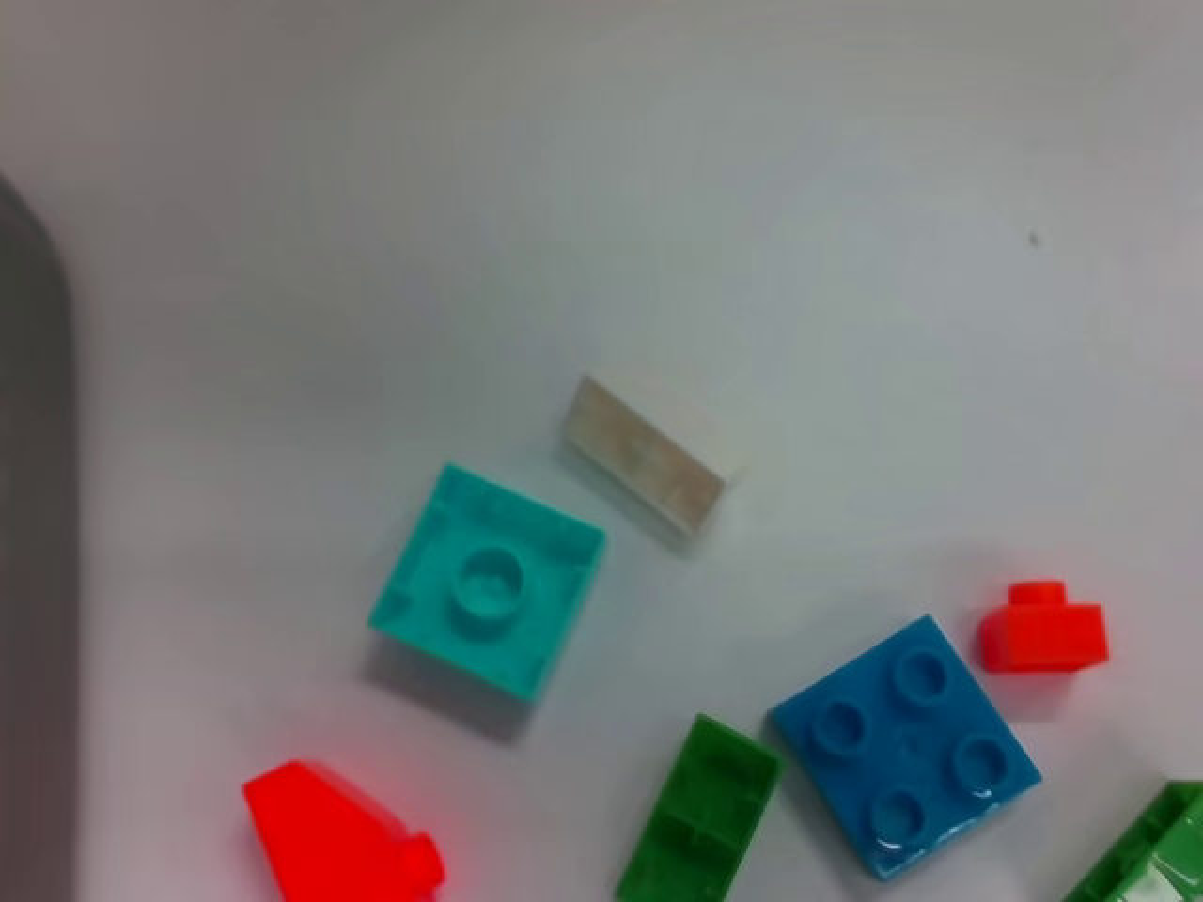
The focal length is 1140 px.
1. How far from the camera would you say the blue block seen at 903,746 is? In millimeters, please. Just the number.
184
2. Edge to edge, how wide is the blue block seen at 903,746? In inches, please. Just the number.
1.2
